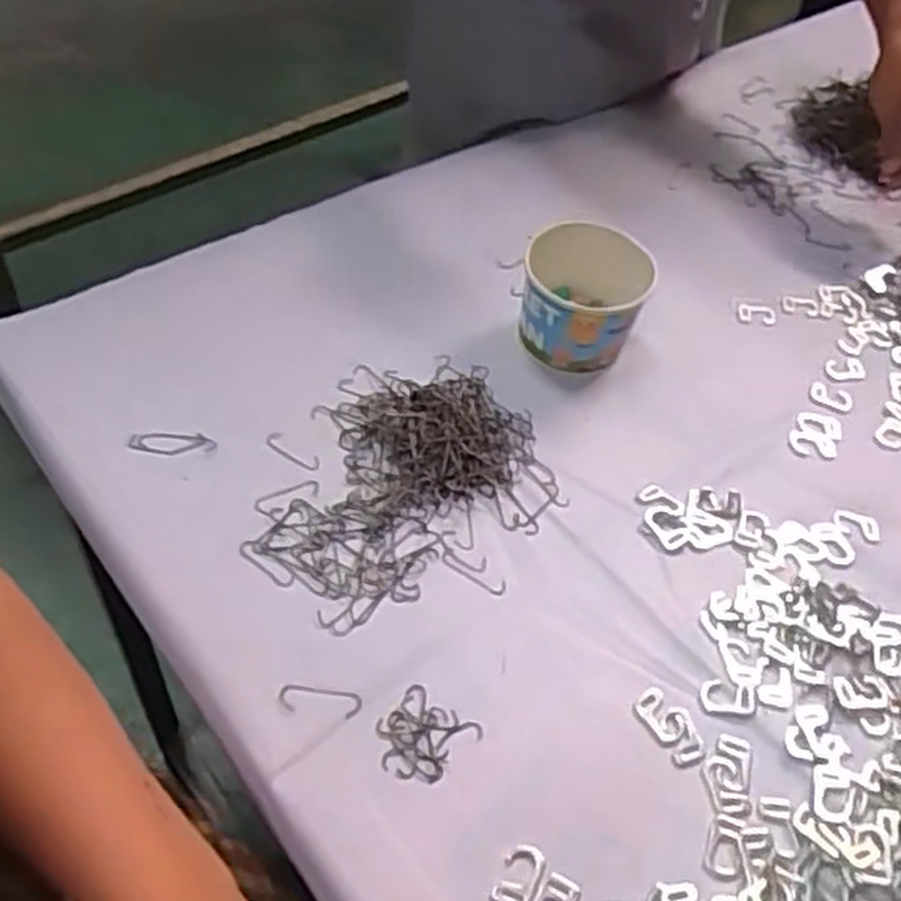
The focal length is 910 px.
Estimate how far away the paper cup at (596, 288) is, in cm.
66.2
